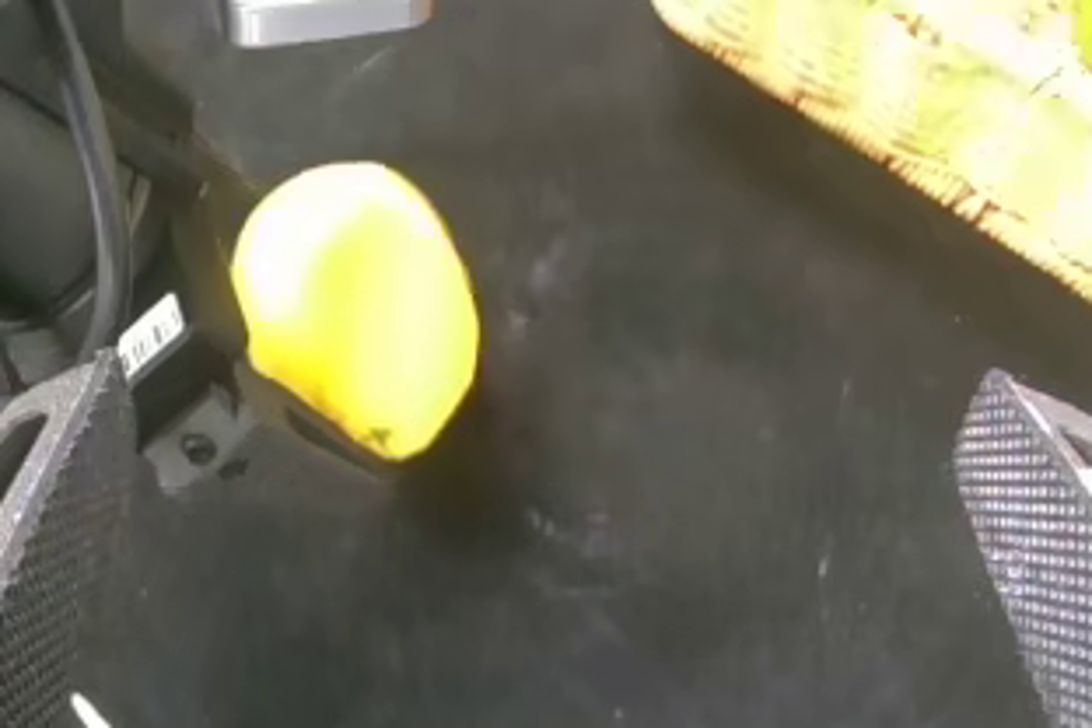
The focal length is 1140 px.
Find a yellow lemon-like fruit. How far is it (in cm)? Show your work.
Pixel: (348, 274)
Edge pixels: (252, 218), (472, 375)
Apparent size = sqrt((472 - 252)^2 + (375 - 218)^2) = 270 px
Physical size: about 7.0 cm
Depth = focal length * physical size / apparent size = 1140 * 7.0 / 270 = 29.6 cm
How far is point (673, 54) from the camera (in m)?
0.347
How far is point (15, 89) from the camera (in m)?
0.211
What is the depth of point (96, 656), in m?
0.319
